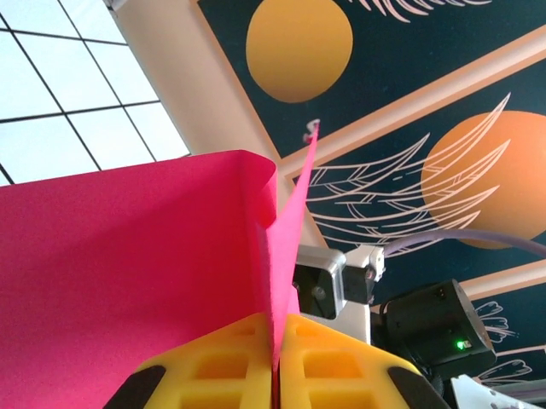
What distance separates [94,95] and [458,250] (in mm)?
637

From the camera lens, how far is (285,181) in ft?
2.123

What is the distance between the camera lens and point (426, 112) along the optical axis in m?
0.542

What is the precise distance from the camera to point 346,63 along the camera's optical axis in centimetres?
55.3

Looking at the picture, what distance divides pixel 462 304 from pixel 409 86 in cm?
40.5

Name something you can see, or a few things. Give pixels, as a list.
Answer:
- paper plane (128,281)

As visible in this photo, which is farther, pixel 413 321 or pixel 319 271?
pixel 413 321

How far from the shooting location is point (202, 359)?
0.224 ft

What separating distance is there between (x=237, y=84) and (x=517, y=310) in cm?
65.8

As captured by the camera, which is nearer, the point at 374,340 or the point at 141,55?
the point at 374,340

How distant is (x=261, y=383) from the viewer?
0.058m

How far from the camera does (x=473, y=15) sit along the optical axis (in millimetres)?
485

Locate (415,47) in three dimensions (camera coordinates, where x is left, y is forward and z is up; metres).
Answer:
(-0.223, 0.520, 0.248)

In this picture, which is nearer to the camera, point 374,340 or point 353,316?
point 353,316

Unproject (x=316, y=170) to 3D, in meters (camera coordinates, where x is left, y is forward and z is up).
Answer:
(-0.083, 0.625, 0.066)

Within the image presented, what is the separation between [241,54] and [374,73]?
0.231 metres

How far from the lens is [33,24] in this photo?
40.0cm

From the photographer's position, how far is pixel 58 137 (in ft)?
1.214
